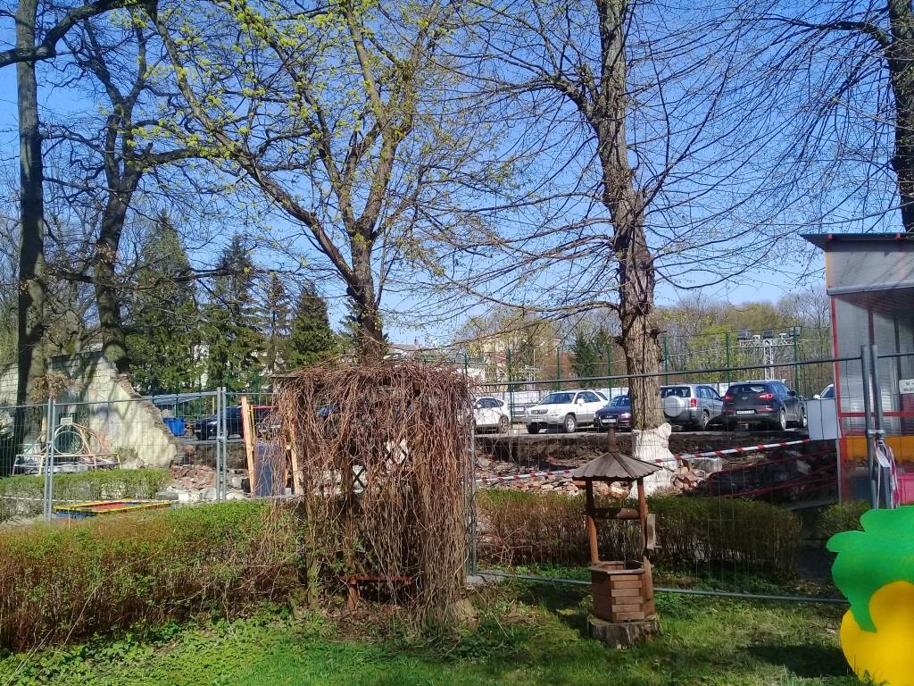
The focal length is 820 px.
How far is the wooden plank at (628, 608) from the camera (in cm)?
576.5
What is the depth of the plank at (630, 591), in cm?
576.5
